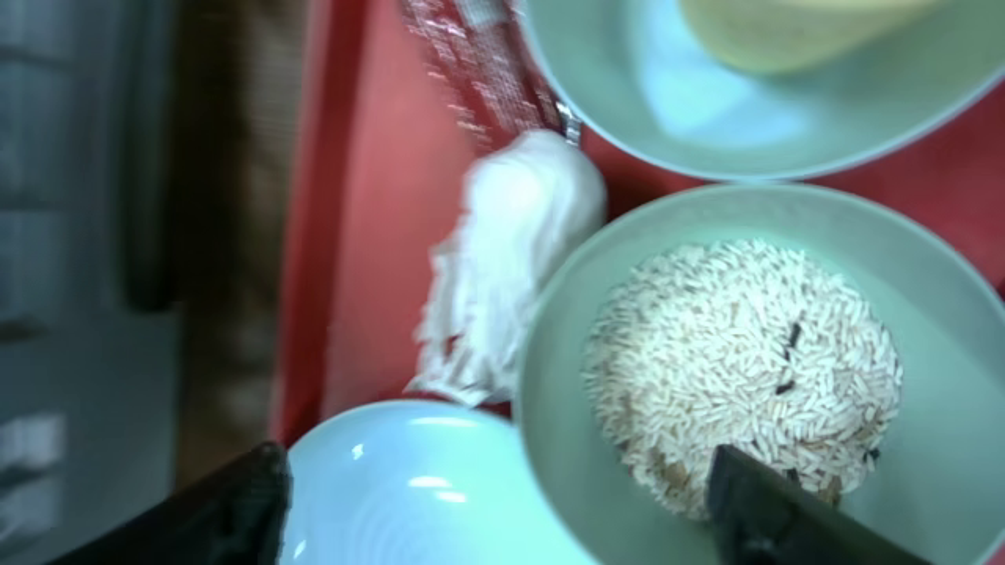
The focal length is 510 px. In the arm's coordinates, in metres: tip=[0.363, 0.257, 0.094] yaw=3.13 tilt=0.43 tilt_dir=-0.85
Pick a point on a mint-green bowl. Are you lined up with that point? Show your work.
Mint-green bowl: pixel (930, 499)
Spot straight below the gripper: (567, 362)
Gap right in the picture ≈ 0.097 m
Gap up in the picture ≈ -0.026 m
Picture right, in the arm's axes = (cos(yaw), sin(yaw)) = (cos(3.13), sin(3.13)) = (-1.000, 0.012)
Picture up, in the arm's axes = (-sin(yaw), cos(yaw)) = (-0.012, -1.000)
Move = gap right · picture right + gap up · picture up = 0.097 · (-1.000, 0.012) + (-0.026) · (-0.012, -1.000) = (-0.097, 0.027) m
Target = tip + move = (0.363, 0.257) + (-0.097, 0.027) = (0.266, 0.284) m
Distance to move = √((-0.097)² + 0.027²) = 0.101 m
Lined up (within 0.02 m)? 0.101 ≥ 0.02, so no
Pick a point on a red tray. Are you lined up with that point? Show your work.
Red tray: pixel (385, 154)
Spot straight below the gripper: (567, 362)
Gap right in the picture ≈ -0.079 m
Gap up in the picture ≈ 0.073 m
Picture right, in the arm's axes = (cos(yaw), sin(yaw)) = (cos(3.13), sin(3.13)) = (-1.000, 0.012)
Picture up, in the arm's axes = (-sin(yaw), cos(yaw)) = (-0.012, -1.000)
Move = gap right · picture right + gap up · picture up = -0.079 · (-1.000, 0.012) + 0.073 · (-0.012, -1.000) = (0.078, -0.074) m
Target = tip + move = (0.363, 0.257) + (0.078, -0.074) = (0.441, 0.183) m
Distance to move = √(0.078² + (-0.074)²) = 0.108 m
Lined up (within 0.02 m)? 0.108 ≥ 0.02, so no
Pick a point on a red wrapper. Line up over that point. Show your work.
Red wrapper: pixel (500, 99)
Spot straight below the gripper: (567, 362)
Gap right in the picture ≈ -0.028 m
Gap up in the picture ≈ 0.090 m
Picture right, in the arm's axes = (cos(yaw), sin(yaw)) = (cos(3.13), sin(3.13)) = (-1.000, 0.012)
Picture up, in the arm's axes = (-sin(yaw), cos(yaw)) = (-0.012, -1.000)
Move = gap right · picture right + gap up · picture up = -0.028 · (-1.000, 0.012) + 0.090 · (-0.012, -1.000) = (0.027, -0.090) m
Target = tip + move = (0.363, 0.257) + (0.027, -0.090) = (0.390, 0.167) m
Distance to move = √(0.027² + (-0.090)²) = 0.094 m
Lined up already (within 0.02 m)? 0.094 ≥ 0.02, so no
